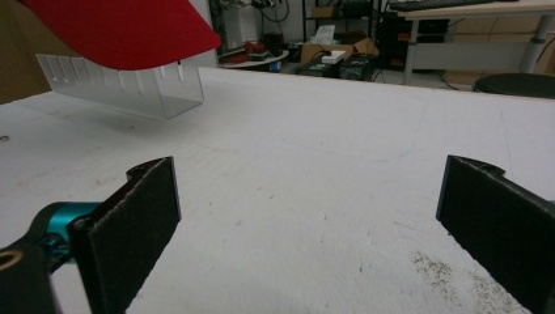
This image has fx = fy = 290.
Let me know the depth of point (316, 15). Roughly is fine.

2.98 meters.

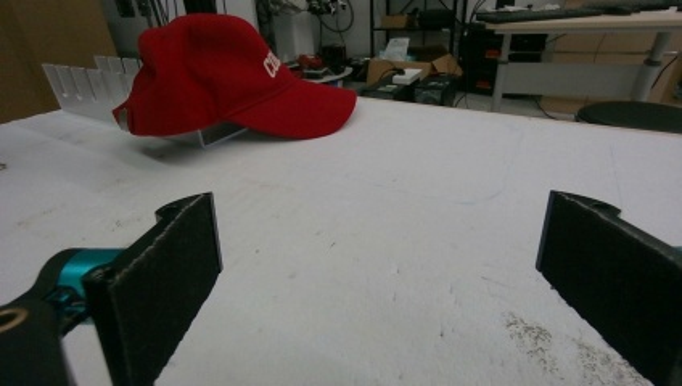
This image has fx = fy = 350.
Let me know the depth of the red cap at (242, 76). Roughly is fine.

0.34 meters.

